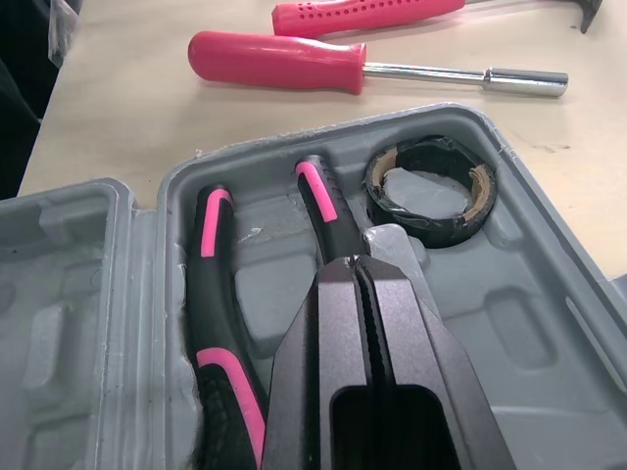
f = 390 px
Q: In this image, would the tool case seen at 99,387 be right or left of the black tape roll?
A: left
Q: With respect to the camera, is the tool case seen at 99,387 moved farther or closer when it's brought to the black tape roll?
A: farther
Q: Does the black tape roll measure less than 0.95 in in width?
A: no
